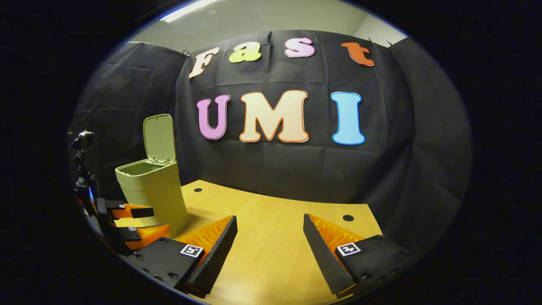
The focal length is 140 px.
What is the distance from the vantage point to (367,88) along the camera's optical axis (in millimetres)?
486

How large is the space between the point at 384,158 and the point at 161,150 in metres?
1.01

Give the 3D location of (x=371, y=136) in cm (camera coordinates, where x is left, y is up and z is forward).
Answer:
(-48.9, 10.8, 51.7)

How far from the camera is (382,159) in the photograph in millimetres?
510

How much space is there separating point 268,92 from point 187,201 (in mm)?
786

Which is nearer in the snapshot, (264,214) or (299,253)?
(299,253)

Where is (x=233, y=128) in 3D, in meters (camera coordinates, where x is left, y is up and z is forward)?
(0.212, 0.178, 0.731)

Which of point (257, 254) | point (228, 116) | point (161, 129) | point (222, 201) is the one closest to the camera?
point (257, 254)

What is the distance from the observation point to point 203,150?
2.700ft

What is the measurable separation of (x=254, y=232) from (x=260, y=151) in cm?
45.1

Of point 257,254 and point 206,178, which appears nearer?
point 257,254

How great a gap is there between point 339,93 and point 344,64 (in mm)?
257

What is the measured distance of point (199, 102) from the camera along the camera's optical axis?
0.78 meters

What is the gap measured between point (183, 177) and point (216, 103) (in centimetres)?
73.2

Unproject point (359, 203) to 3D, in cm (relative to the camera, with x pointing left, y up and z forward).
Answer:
(-48.2, -29.5, 57.5)

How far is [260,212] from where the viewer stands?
21.65 inches

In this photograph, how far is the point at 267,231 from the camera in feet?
1.41

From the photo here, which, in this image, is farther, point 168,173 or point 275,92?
point 275,92

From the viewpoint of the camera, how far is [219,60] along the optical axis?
0.69 meters

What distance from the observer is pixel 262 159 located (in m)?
0.71

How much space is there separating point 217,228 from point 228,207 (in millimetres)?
524

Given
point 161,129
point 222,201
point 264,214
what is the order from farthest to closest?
point 222,201 > point 264,214 > point 161,129

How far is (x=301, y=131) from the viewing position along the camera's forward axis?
625 mm
